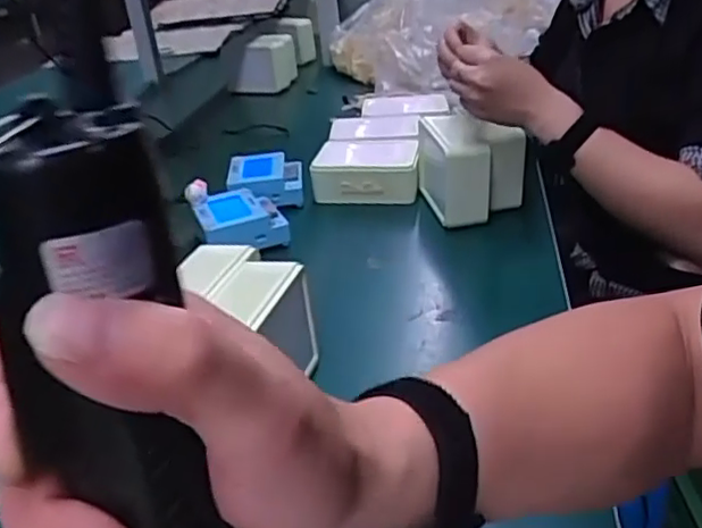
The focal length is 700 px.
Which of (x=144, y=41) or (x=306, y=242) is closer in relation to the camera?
(x=306, y=242)

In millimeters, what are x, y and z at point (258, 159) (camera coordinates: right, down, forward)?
(-128, -145, 972)

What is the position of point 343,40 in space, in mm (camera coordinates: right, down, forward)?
(-16, -479, 1495)

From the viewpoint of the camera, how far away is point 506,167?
0.82 metres

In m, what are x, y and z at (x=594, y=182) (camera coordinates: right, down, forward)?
(0.253, -0.085, 0.721)

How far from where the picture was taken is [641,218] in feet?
2.39

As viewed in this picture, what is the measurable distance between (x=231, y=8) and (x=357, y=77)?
1292 mm

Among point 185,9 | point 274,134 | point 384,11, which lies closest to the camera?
point 274,134

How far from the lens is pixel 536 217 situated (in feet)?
2.77

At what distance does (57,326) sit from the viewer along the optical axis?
14.0 centimetres

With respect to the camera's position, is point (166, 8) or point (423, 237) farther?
point (166, 8)

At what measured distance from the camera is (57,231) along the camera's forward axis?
0.476 feet

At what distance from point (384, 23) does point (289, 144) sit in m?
0.50

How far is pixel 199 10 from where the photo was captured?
2511mm

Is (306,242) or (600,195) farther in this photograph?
(306,242)

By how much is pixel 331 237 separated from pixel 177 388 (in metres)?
0.71

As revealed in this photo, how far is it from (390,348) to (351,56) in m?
0.95

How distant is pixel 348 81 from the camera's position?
1.43 metres

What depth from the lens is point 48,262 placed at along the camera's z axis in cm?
14.7

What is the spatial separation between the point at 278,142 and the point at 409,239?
457 millimetres

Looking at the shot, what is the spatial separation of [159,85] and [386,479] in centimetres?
159.7

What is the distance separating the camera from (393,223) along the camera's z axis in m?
0.88

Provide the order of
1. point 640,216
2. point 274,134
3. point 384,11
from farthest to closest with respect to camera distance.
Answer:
1. point 384,11
2. point 274,134
3. point 640,216
